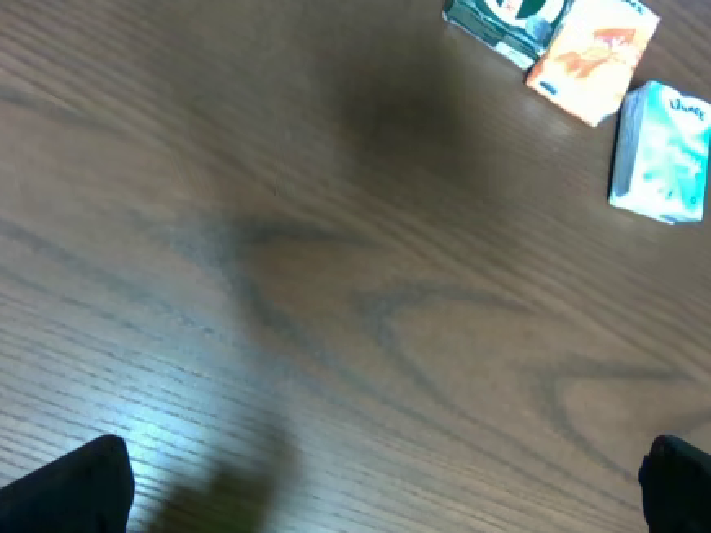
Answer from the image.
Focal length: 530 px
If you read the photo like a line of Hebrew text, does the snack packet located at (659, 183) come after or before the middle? before
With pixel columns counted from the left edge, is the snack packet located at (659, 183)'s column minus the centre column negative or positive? positive
